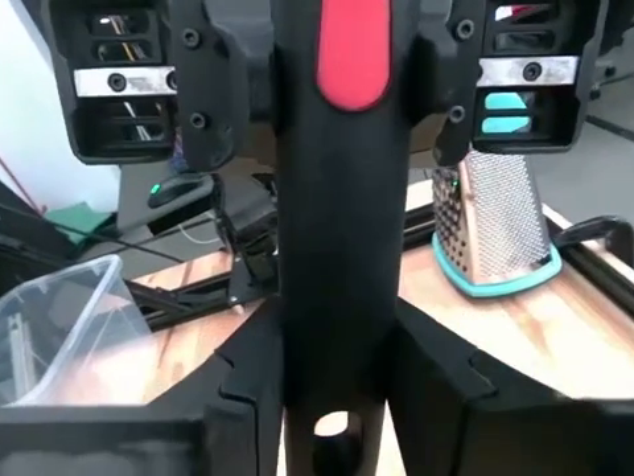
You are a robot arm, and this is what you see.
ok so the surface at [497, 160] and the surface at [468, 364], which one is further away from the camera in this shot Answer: The surface at [497, 160] is farther.
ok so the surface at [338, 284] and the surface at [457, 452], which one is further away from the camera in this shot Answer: The surface at [338, 284] is farther.
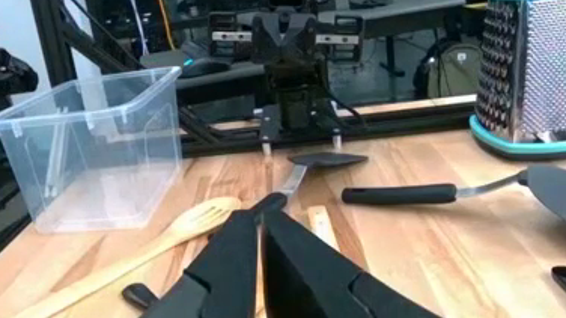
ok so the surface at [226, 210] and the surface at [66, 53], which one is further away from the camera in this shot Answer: The surface at [66, 53] is farther.
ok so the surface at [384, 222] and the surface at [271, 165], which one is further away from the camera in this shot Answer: The surface at [271, 165] is farther.
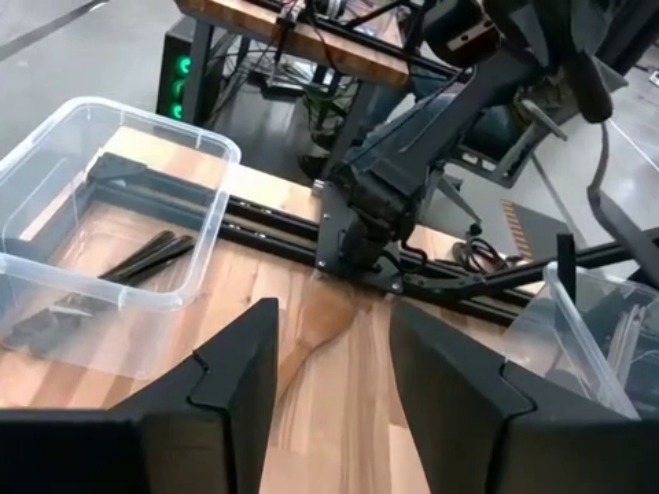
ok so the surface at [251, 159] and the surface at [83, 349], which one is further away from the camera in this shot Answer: The surface at [251, 159] is farther.
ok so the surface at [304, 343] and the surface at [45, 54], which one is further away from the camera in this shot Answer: The surface at [45, 54] is farther.
